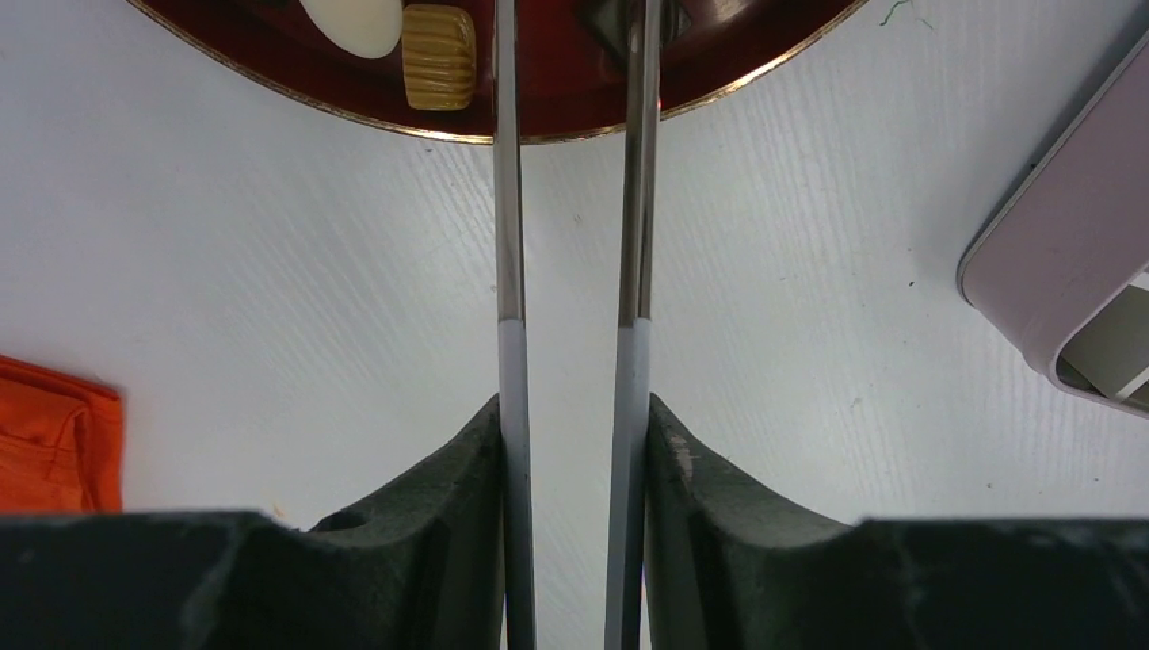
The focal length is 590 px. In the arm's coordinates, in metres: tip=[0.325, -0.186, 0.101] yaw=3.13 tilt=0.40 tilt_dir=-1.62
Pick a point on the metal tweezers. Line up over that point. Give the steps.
Metal tweezers: at (628, 405)
Where the gripper would land: (574, 268)
Error right in the picture ≈ 0.010 m
Error up in the picture ≈ 0.019 m, after correcting for the viewing angle (in raw pixels, the point is below the landing spot)
Picture right, in the arm's axes = (cos(yaw), sin(yaw)) = (cos(3.13), sin(3.13)) = (-1.000, 0.012)
Picture up, in the arm's axes = (-sin(yaw), cos(yaw)) = (-0.012, -1.000)
Move = error right × picture right + error up × picture up = 0.010 × (-1.000, 0.012) + 0.019 × (-0.012, -1.000) = (-0.010, -0.019) m
Goal = tip + move = (0.325, -0.186) + (-0.010, -0.019) = (0.315, -0.205) m
Length of the move = √((-0.010)² + (-0.019)²) = 0.021 m
Lined up already (within 0.02 m)? 0.021 ≥ 0.02, so no
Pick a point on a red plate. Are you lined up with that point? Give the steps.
Red plate: at (256, 34)
Where the gripper would land: (574, 268)
Error right in the picture ≈ -0.094 m
Error up in the picture ≈ 0.084 m
Picture right, in the arm's axes = (cos(yaw), sin(yaw)) = (cos(3.13), sin(3.13)) = (-1.000, 0.012)
Picture up, in the arm's axes = (-sin(yaw), cos(yaw)) = (-0.012, -1.000)
Move = error right × picture right + error up × picture up = -0.094 × (-1.000, 0.012) + 0.084 × (-0.012, -1.000) = (0.093, -0.085) m
Goal = tip + move = (0.325, -0.186) + (0.093, -0.085) = (0.418, -0.271) m
Length of the move = √(0.093² + (-0.085)²) = 0.126 m
Lined up (within 0.02 m)? 0.126 ≥ 0.02, so no
